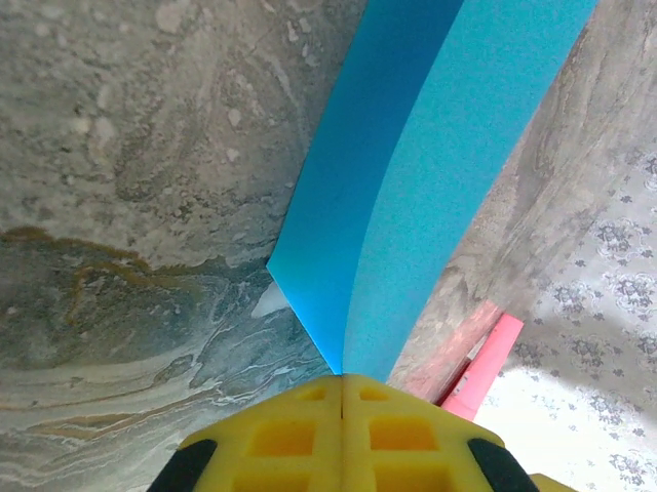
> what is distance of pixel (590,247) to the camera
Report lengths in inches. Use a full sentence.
The camera is separated from pixel (590,247) by 24.3 in.
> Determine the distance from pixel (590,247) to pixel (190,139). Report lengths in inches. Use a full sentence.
The straight-line distance between pixel (590,247) and pixel (190,139) is 27.3 in.
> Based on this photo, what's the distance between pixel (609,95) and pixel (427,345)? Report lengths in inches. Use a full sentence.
The distance of pixel (609,95) from pixel (427,345) is about 7.5 in.
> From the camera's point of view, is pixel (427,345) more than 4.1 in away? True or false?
True.
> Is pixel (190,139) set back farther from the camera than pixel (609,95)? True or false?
False.
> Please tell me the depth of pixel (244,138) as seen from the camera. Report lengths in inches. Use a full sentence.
The camera sees pixel (244,138) at a depth of 2.9 in.
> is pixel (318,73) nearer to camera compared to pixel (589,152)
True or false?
True.
